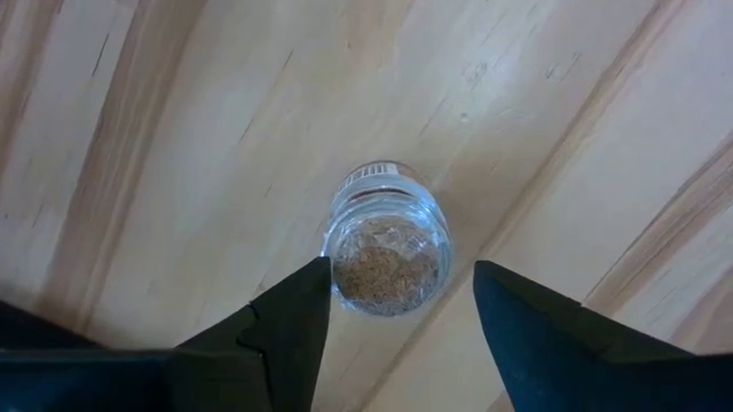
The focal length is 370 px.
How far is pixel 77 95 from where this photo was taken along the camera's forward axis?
14.2 centimetres

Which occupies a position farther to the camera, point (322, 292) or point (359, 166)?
point (359, 166)

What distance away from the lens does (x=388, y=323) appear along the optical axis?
0.172 meters

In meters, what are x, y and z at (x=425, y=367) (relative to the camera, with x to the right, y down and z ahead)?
(0.027, 0.077, 0.180)

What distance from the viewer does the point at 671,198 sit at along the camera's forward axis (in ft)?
0.491

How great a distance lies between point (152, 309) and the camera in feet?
0.566

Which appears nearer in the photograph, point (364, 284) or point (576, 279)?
point (364, 284)

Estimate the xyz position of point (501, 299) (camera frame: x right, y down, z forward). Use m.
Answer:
(0.031, 0.022, 0.089)

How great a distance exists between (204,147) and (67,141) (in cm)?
5.6

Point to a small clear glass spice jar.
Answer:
(388,243)

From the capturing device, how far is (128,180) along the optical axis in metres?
0.152

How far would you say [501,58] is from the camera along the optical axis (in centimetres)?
13.4

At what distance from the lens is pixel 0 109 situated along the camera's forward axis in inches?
5.67

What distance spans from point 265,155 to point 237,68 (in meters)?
0.033

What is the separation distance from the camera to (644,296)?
16.4 centimetres

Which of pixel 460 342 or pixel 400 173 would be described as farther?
pixel 460 342

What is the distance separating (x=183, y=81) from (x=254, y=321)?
111mm
